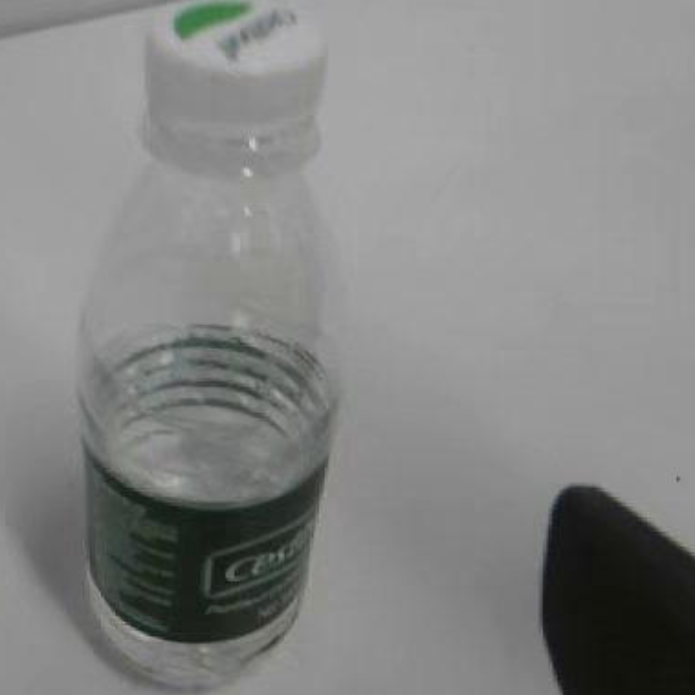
Q1. Would the white cap at (233,65) be left of centre in a horizontally flipped copy of this image?
A1. no

Q2. In a NumPy image array indexed as img[row, col] with row 0 at the top, is the row index of the bottle at (209,349) smaller than that of the white cap at (233,65)?
A2. no

Q3. If an object at the centre and the bottle at (209,349) were listed from left to right, would the bottle at (209,349) be listed after or before the centre object?
A3. before

Q4. Once the photo is flipped left to right, which side of the frame holds the white cap at (233,65), right or left?
A4. right

